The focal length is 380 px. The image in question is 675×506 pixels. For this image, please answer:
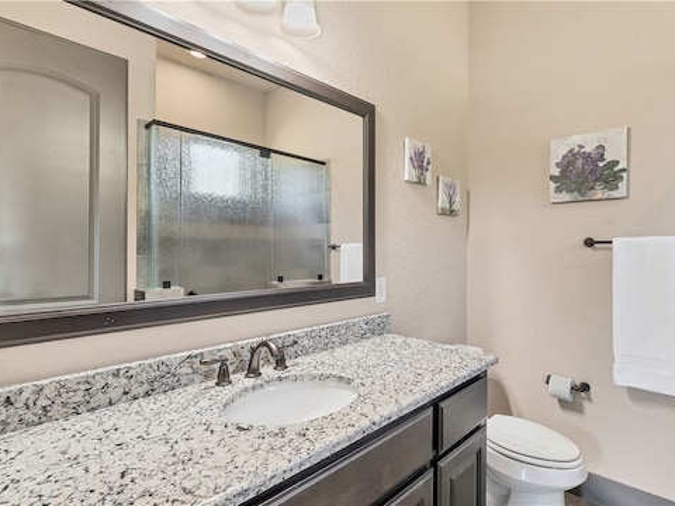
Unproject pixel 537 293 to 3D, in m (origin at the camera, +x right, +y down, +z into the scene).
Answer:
(1.08, 0.22, 1.97)

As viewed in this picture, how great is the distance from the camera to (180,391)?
1021 millimetres

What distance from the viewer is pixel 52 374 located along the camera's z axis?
35.1 inches

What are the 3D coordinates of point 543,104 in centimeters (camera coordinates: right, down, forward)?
(111, -79, 195)

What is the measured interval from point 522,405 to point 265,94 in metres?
2.02

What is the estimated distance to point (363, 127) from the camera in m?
1.63

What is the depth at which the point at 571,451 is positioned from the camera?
1.50 meters

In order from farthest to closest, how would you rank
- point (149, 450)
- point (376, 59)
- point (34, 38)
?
point (376, 59), point (34, 38), point (149, 450)

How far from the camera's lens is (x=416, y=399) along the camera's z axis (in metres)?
0.95

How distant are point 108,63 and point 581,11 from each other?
213 cm

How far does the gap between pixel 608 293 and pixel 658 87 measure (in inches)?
37.8

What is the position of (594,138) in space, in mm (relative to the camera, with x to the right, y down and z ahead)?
(1259, -562, 1773)

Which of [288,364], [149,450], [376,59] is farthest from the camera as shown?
[376,59]

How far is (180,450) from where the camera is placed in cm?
72

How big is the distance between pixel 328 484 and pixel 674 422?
173 centimetres

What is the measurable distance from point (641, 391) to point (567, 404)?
1.12 feet

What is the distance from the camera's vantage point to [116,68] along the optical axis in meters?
1.01

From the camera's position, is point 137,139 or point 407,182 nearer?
point 137,139

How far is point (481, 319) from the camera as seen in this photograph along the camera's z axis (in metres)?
2.19

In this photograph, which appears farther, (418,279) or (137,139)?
(418,279)

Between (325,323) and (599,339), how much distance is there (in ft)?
4.50

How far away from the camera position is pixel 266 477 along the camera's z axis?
64 centimetres

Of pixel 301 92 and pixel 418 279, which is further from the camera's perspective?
pixel 418 279
